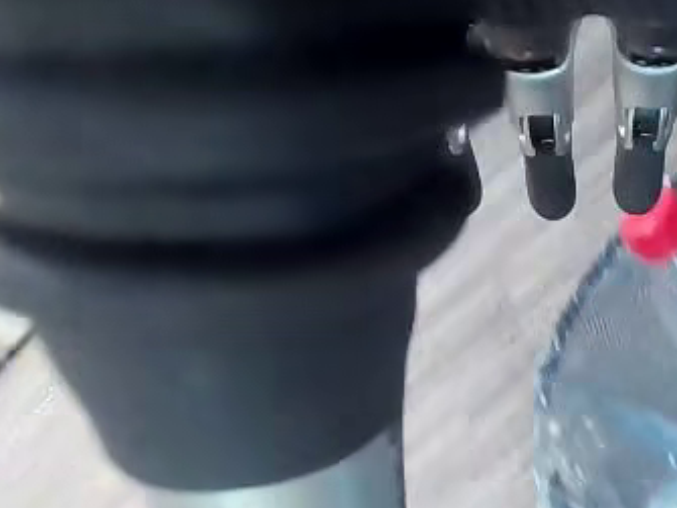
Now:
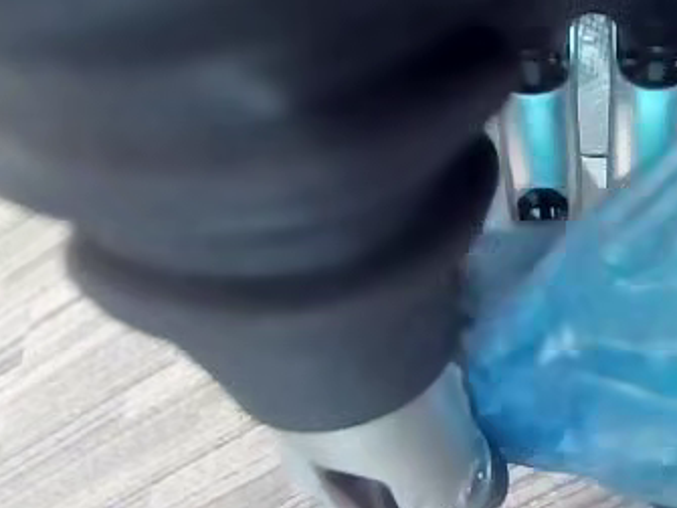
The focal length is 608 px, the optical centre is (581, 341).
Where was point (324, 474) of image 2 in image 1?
on the gripper
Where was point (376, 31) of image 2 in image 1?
on the gripper
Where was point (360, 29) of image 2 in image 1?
on the gripper
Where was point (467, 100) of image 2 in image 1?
on the gripper
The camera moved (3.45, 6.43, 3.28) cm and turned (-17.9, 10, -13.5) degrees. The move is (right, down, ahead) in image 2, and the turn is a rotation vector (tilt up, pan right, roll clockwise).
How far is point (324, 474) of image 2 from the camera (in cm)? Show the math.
Same point in image 1: it moves with the camera, so can't triangulate
Estimated depth ≈ 9.4 cm
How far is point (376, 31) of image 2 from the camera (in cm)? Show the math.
Same point in image 1: it moves with the camera, so can't triangulate
Estimated depth ≈ 6.1 cm
